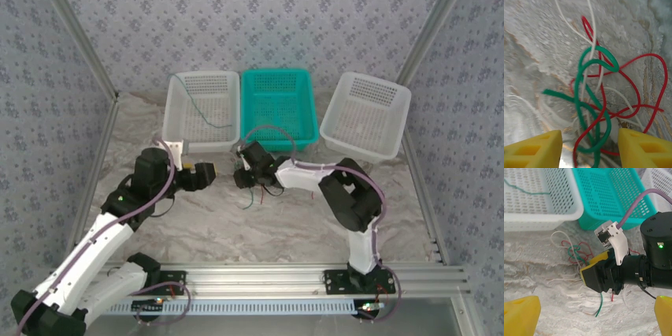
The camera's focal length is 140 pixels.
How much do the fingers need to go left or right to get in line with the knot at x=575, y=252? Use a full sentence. The side offset from the fingertips to the knot at x=575, y=252 works out to 5.6 centimetres left.
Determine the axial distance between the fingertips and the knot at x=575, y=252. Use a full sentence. The gripper's remaining advance to be level with the knot at x=575, y=252 is 25.7 centimetres.
